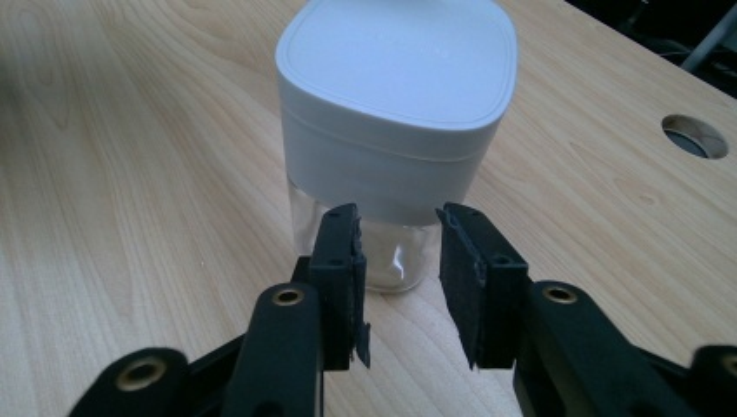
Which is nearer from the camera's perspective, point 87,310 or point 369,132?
point 369,132

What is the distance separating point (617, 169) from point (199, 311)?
0.931 ft

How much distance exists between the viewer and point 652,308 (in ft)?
0.678

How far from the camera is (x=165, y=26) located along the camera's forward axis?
1.008 feet

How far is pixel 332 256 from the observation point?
78 mm

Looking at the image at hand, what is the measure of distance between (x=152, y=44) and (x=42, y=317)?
0.215 meters

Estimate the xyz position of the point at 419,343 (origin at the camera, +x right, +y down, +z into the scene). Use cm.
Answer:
(2.5, 6.6, 18.3)

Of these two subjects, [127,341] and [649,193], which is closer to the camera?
[127,341]

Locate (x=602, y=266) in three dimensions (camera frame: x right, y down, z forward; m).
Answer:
(0.137, 0.034, 0.219)

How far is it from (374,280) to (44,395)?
147 mm

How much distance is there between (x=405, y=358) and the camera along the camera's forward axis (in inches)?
7.02

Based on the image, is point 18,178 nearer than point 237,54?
Yes

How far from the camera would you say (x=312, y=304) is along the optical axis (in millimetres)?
68

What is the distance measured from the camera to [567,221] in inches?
9.26

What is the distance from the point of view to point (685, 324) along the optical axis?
0.203 metres

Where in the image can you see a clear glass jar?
(391, 138)

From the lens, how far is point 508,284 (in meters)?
0.069

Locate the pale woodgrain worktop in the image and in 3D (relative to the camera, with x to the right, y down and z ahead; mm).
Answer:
[131,216], at (-130, 5, 206)
